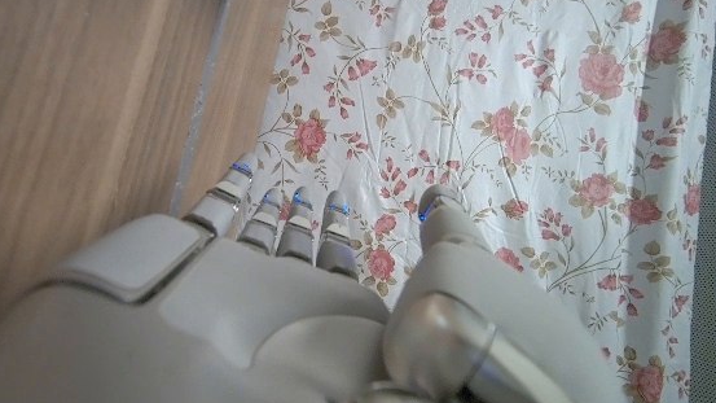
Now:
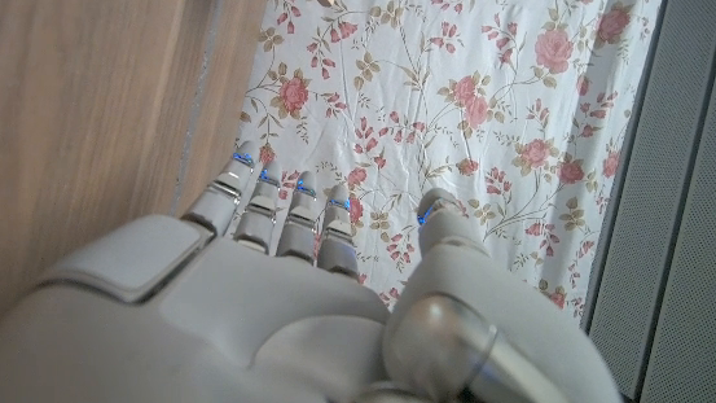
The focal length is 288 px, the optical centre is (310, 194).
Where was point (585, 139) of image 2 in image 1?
[655, 171]
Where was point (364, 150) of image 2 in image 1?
[392, 195]
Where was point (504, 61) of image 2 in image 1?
[544, 89]
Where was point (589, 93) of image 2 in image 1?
[651, 119]
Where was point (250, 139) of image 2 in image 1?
[263, 186]
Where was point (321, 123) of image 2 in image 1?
[342, 166]
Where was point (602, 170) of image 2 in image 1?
[684, 207]
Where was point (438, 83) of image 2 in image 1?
[471, 117]
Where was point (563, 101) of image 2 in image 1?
[622, 129]
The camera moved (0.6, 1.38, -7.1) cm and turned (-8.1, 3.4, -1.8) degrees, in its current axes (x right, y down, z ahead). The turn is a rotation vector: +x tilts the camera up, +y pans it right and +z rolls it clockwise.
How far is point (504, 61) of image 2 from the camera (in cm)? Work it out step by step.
Match in image 1: (544, 89)
Lens distortion: small, but non-square pixels can throw off triangulation
Depth by eye ~ 61.2 cm
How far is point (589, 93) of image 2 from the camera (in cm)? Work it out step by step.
Match in image 1: (651, 119)
Lens distortion: small, but non-square pixels can throw off triangulation
Depth by eye ~ 65.1 cm
